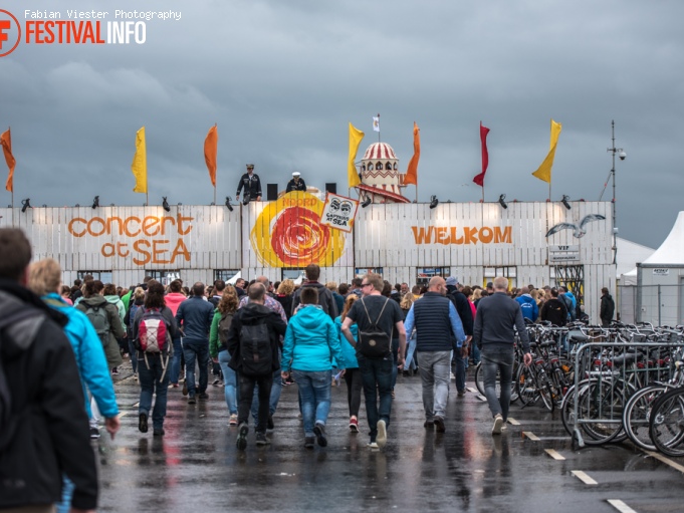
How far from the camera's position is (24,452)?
174 inches

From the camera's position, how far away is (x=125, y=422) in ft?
51.7

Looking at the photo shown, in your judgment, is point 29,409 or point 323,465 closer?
point 29,409

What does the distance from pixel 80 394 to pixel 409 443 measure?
9033 millimetres

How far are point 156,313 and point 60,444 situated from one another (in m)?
9.27

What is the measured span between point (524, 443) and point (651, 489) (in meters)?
3.28

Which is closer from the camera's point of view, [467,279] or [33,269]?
[33,269]

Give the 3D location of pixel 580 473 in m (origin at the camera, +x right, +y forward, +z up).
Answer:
(2.33, 11.02, -2.12)

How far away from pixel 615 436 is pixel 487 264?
30967 millimetres

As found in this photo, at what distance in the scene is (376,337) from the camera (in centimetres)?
1291

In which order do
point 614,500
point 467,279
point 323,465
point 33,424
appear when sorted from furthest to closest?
point 467,279 → point 323,465 → point 614,500 → point 33,424

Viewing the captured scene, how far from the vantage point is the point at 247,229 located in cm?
4352

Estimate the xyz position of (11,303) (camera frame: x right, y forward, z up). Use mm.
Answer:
(-1313, 4488, -188)

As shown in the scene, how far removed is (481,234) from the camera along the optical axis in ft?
144

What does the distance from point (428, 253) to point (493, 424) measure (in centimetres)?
2922

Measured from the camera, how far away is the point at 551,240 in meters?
43.7

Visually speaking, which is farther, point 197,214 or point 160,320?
point 197,214

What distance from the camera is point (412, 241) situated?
143ft

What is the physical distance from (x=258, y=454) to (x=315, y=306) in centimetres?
182

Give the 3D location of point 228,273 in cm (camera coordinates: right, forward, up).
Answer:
(-442, 4396, -67)

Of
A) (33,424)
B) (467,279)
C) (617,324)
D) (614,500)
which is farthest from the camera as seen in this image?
(467,279)

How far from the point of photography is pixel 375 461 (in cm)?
1193

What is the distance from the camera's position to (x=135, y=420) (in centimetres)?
1602
